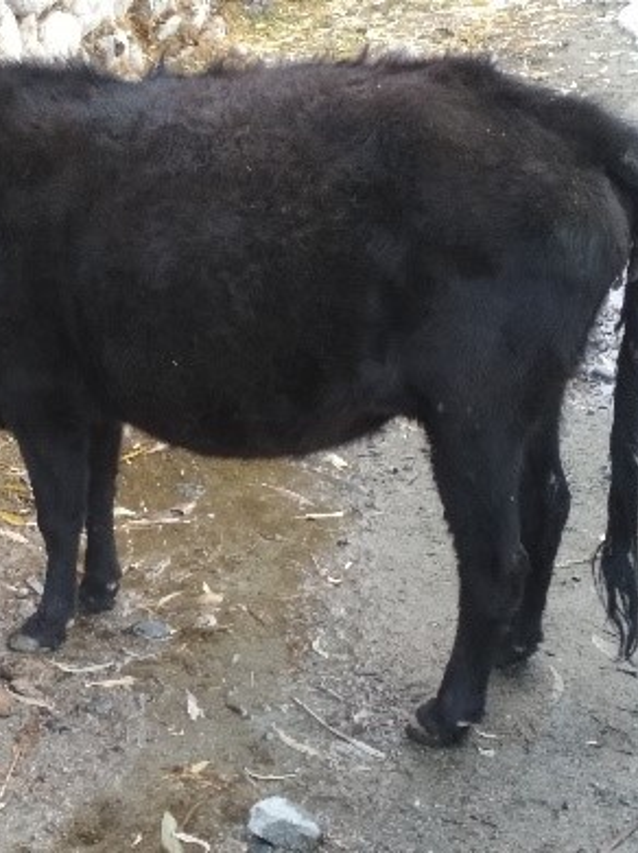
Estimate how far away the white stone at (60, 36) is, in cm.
848.4
